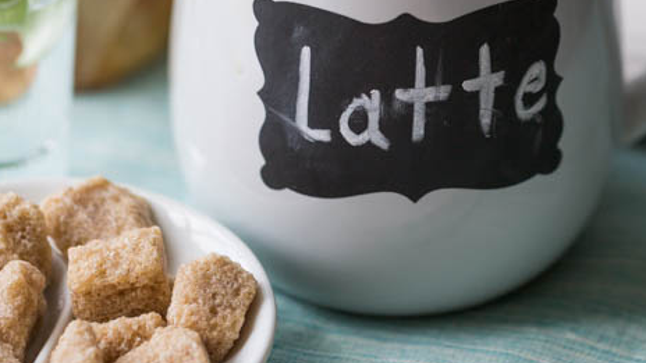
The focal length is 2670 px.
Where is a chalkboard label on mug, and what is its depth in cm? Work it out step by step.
Position in the image: (407, 100)
Endpoints: (265, 106), (554, 95)
Span in the image = √((554 - 265)² + (106 - 95)²) = 289 px
Real span ≈ 6.1 cm
Depth = focal length · real span / span in the image = 2670 · 6.1 / 289 = 56.4 cm
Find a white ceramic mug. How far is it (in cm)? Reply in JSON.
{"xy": [426, 49], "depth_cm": 55.1}
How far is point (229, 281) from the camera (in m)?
0.547
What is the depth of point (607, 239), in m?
0.619
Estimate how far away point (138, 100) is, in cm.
66.5
